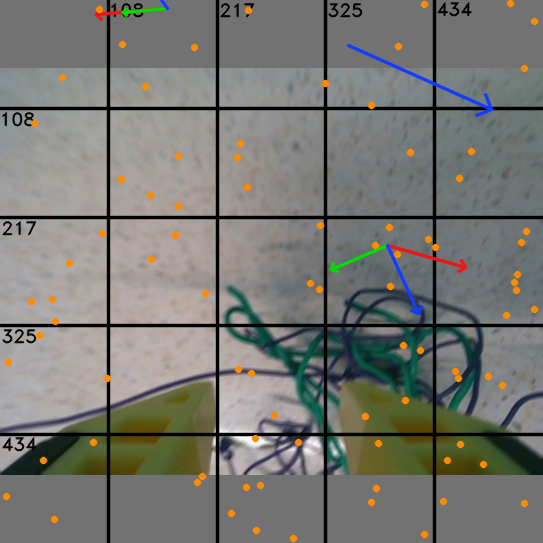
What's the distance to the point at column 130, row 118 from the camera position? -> Approx. 197 mm.
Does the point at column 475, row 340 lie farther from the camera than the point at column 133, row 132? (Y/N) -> N.
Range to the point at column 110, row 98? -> Approx. 200 mm.
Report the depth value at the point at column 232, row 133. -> Approx. 182 mm.
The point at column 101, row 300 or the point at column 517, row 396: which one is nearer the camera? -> The point at column 517, row 396.
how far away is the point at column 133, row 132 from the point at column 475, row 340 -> Approx. 216 mm.
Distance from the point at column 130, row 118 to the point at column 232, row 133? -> Approx. 67 mm.
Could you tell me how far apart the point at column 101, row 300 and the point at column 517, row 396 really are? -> Approx. 226 mm.
